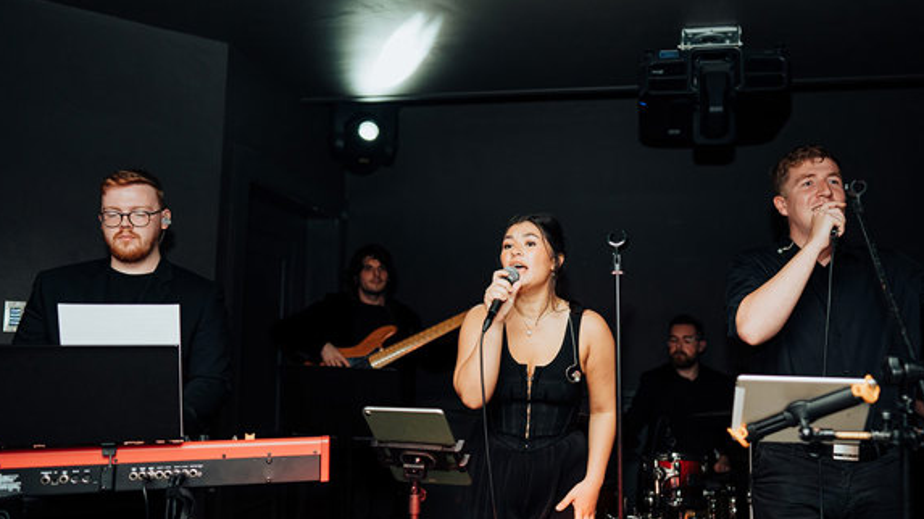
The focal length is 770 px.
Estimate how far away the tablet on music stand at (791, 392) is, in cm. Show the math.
Endpoints: (732, 401), (876, 401)
Actual size ≈ 35.7 cm
Apparent size = 876 - 732 = 144 px
Depth = focal length × actual size / apparent size = 770 × 35.7 / 144 = 190.9 cm
